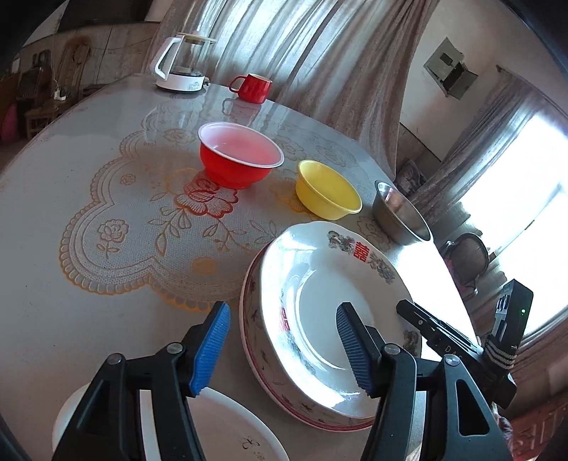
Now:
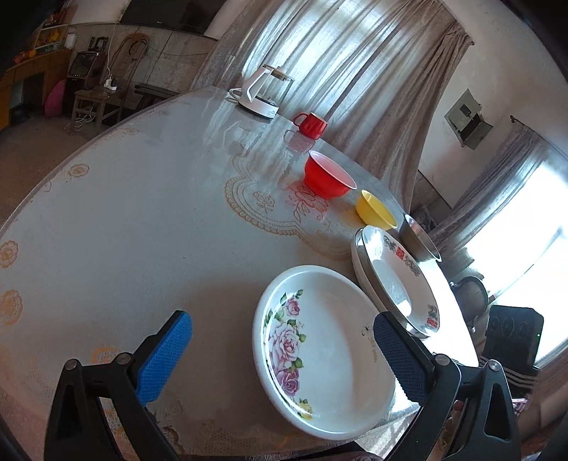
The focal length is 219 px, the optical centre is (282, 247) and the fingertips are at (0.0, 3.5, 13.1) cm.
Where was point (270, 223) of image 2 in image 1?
[106, 276]
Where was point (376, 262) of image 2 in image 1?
[311, 283]
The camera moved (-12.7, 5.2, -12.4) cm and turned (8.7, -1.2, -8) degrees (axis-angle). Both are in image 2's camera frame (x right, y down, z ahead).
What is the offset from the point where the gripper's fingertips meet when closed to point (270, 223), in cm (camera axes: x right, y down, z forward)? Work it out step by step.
Same point in image 1: (106, 276)
Lens distortion: too large to triangulate
Depth by eye ~ 25.8 cm
Right of the camera = (x - centre x) * depth / focal length = (270 - 282) * 25.8 / 219 = -1.4 cm
Down from the camera = (y - centre y) * depth / focal length = (223 - 247) * 25.8 / 219 = -2.8 cm
Offset = (right, down, depth) - fingertips = (-1.4, -2.8, 25.8) - (0.0, 3.5, 13.1) = (-1.4, -6.3, 12.7) cm
Between the fingers? no
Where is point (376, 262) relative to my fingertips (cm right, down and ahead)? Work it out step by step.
Same point in image 1: (311, 283)
Lens distortion: too large to triangulate
Depth by eye ~ 33.5 cm
Right of the camera ~ 15.5 cm
Down from the camera ~ 2.4 cm
Offset = (right, down, depth) - fingertips = (15.5, 2.4, 33.5) - (0.0, 3.5, 13.1) = (15.5, -1.1, 20.4) cm
Between the fingers? no
